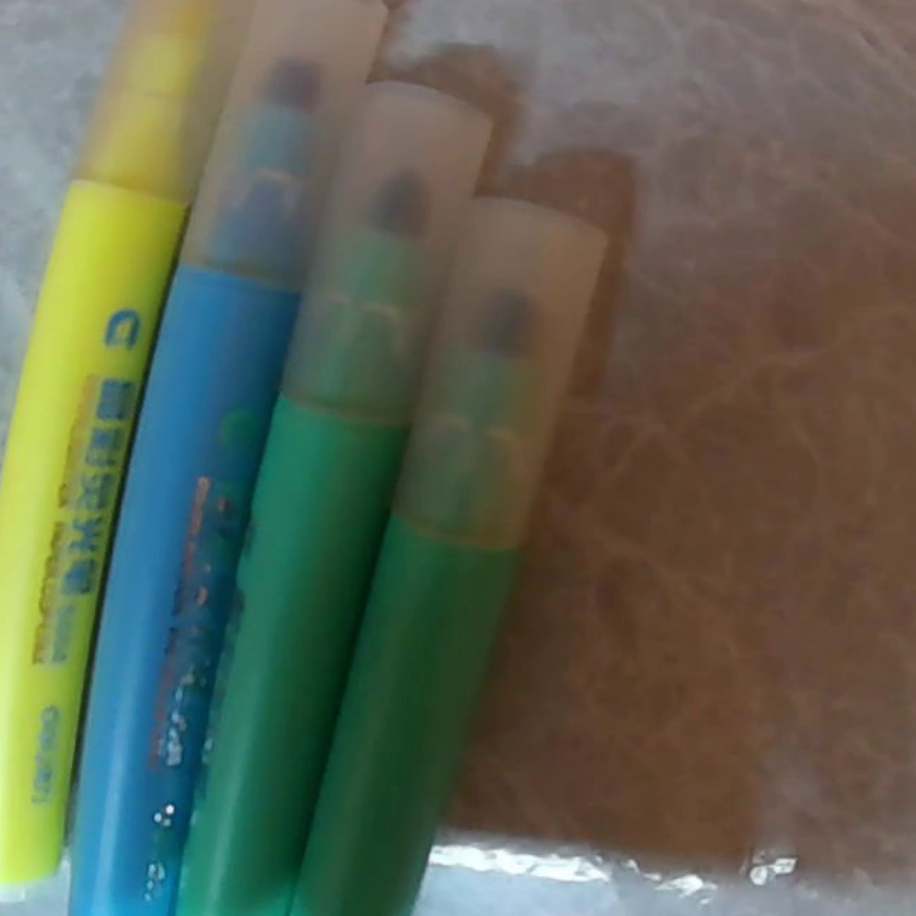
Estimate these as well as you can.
Looking at the translucent cap at [409, 162], how wide is it?
1.5 cm

